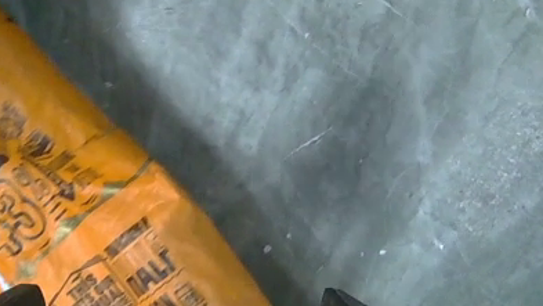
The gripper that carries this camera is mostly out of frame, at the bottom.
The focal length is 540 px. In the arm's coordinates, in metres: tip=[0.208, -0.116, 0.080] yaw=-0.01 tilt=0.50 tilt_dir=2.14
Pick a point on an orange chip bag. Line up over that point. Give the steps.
Orange chip bag: at (37, 256)
Going straight down, the gripper lands at: (261, 200)
Error right in the image ≈ -0.080 m
Error up in the image ≈ -0.018 m
Image right, in the arm's axes = (cos(yaw), sin(yaw)) = (cos(-0.01), sin(-0.01)) = (1.000, -0.010)
Image up, in the arm's axes = (-sin(yaw), cos(yaw)) = (0.010, 1.000)
Move = error right · image right + error up · image up = -0.080 · (1.000, -0.010) + (-0.018) · (0.010, 1.000) = (-0.080, -0.017) m
New position = tip + move = (0.208, -0.116) + (-0.080, -0.017) = (0.128, -0.133) m
Distance to move = √((-0.080)² + (-0.017)²) = 0.082 m
Lined up before moving (within 0.02 m)? 0.082 ≥ 0.02, so no
